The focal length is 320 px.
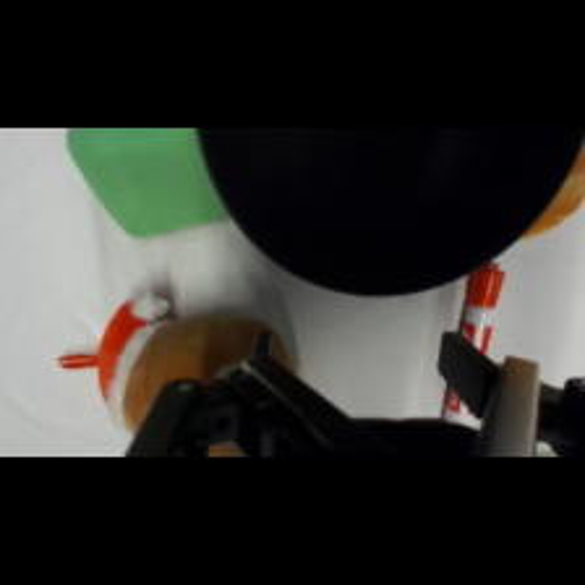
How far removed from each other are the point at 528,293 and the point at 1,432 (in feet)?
1.383

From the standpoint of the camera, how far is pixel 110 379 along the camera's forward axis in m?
0.186

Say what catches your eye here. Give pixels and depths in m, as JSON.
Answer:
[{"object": "black bowl", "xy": [379, 197], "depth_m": 0.209}, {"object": "red pen", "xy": [481, 304], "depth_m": 0.220}, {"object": "ball", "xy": [197, 366], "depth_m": 0.166}]

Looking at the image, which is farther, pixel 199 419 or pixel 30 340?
pixel 30 340

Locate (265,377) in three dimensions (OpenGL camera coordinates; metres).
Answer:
(-0.009, -0.025, -0.098)

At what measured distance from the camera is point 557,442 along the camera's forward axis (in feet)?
0.324

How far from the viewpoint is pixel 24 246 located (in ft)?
0.716

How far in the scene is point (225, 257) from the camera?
0.221 meters

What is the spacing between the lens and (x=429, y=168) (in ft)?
0.672

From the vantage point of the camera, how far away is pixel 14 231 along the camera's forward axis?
8.49 inches

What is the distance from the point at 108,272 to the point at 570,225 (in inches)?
12.78

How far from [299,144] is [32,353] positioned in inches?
9.70

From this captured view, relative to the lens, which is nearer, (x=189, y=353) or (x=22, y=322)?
(x=189, y=353)

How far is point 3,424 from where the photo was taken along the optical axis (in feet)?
0.825

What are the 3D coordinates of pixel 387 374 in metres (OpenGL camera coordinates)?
(0.073, -0.061, -0.244)

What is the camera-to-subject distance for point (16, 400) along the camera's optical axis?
24.7 centimetres

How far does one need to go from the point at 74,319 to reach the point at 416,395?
265 millimetres

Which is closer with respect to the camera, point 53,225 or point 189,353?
point 189,353
